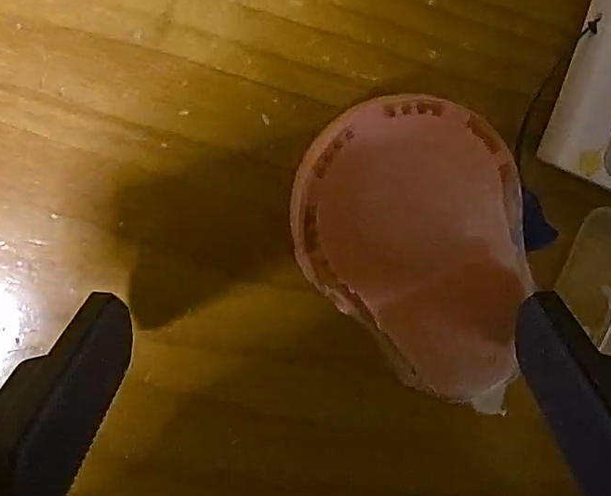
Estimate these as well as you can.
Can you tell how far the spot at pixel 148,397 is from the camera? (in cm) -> 13.1 cm
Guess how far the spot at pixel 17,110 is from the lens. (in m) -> 0.111 m
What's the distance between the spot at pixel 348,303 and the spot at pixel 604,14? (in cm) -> 8.0 cm
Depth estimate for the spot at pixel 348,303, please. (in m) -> 0.116 m
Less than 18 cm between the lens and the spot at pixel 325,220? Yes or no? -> yes
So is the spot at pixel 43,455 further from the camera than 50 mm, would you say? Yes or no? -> yes
